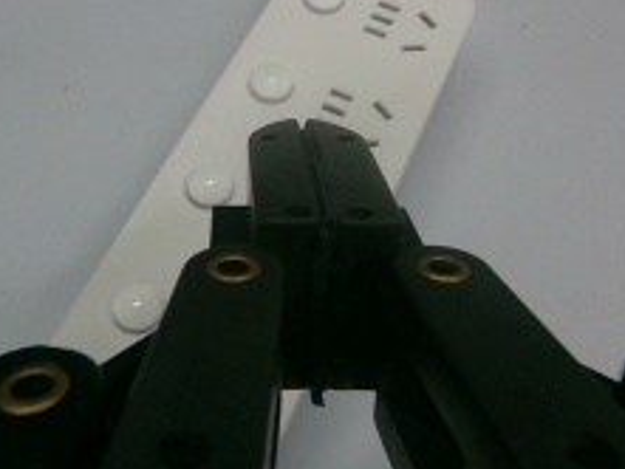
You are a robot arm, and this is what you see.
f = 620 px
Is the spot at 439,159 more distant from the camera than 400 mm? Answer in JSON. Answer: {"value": false}
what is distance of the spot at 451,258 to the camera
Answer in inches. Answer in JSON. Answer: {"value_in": 3.3}
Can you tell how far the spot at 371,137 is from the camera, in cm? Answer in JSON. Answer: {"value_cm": 19.7}
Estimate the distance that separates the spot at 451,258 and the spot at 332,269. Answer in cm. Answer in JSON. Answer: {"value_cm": 1.6}
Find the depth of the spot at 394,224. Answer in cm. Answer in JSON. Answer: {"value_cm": 8.8}
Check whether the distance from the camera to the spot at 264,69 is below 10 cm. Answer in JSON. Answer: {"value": false}
